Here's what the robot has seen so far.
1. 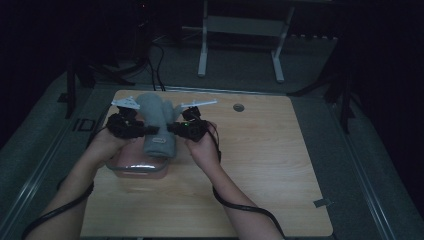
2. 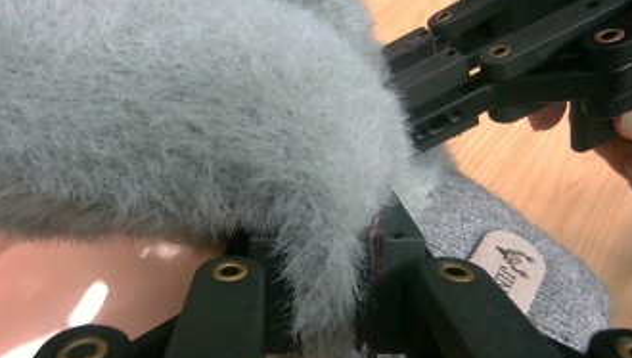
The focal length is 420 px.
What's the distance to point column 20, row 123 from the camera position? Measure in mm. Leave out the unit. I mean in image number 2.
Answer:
66
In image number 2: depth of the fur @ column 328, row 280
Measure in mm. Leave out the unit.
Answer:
78
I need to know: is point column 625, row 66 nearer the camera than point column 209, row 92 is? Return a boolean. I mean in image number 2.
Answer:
false
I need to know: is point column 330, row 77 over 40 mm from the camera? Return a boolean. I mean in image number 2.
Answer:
true
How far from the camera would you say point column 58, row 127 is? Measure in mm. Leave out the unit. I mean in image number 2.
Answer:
68
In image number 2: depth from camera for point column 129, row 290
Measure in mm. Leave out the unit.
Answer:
259
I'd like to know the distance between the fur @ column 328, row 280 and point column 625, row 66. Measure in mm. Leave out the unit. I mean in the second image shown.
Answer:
81
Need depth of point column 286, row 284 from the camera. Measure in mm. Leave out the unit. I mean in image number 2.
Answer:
78
